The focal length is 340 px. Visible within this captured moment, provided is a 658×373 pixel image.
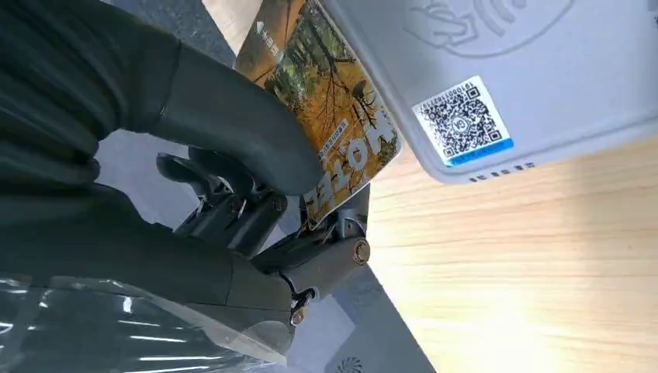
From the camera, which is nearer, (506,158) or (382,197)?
(506,158)

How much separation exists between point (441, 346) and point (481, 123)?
0.650ft

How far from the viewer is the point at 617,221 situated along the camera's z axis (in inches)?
5.08

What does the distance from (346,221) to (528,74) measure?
0.073 metres

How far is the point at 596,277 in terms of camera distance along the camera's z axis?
0.148 m

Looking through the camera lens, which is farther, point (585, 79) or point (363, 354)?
point (363, 354)

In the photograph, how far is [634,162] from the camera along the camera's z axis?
114 millimetres

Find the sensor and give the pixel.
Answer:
[496, 70]

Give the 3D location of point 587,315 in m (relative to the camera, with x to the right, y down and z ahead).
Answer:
(0.127, 0.062, 0.164)

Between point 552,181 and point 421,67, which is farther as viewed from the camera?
point 552,181

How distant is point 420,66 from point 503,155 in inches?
1.49

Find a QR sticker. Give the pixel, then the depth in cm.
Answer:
(462, 120), 10.3 cm

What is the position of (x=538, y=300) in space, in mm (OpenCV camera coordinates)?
(108, 58, 172)

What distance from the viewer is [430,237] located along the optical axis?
0.175 m

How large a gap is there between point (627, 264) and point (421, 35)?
0.131 meters

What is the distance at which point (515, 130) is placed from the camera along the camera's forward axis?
98 mm

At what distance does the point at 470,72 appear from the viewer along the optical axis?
0.094 meters

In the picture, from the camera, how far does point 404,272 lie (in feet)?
0.665

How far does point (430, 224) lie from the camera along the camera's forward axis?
0.555 feet

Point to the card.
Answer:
(342, 102)
